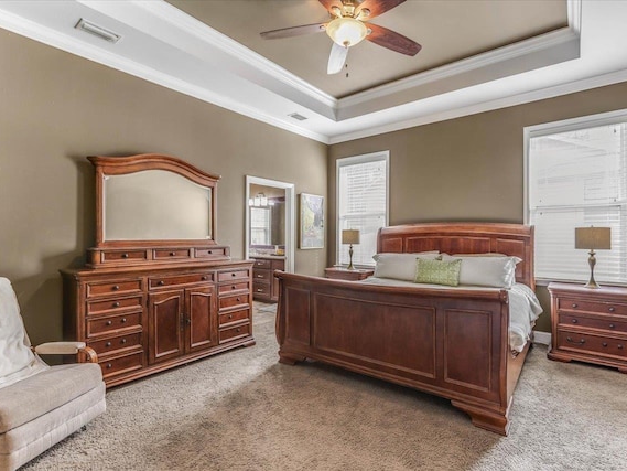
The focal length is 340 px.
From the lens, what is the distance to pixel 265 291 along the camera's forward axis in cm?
683

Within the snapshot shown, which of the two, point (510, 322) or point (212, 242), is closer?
point (510, 322)

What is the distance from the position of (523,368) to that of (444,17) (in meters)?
3.47

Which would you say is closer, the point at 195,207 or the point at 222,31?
the point at 222,31

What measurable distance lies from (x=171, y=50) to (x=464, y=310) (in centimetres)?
347

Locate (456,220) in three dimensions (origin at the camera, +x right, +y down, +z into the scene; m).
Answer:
(2.01, -0.22, 4.65)

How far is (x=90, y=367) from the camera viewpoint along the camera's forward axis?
2.38m

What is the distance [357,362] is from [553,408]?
4.99ft

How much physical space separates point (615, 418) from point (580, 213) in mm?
2320

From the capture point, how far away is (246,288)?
160 inches

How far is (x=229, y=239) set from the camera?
4570mm

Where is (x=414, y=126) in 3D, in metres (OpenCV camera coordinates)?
(1.55, -1.67, 5.09)

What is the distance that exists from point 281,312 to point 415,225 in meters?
2.47

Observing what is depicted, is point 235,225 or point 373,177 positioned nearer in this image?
point 235,225

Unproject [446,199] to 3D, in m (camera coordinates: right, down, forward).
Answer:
(1.92, -0.52, 4.78)

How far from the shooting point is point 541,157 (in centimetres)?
404

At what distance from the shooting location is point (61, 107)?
314 centimetres

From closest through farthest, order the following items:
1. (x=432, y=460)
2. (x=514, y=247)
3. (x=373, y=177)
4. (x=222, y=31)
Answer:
(x=432, y=460)
(x=222, y=31)
(x=514, y=247)
(x=373, y=177)

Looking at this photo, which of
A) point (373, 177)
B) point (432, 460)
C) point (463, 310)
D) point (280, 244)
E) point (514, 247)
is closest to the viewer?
point (432, 460)

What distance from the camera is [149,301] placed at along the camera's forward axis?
3217mm

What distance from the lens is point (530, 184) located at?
4097mm

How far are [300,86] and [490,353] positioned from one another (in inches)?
154

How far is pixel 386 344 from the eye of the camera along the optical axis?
2.77 metres
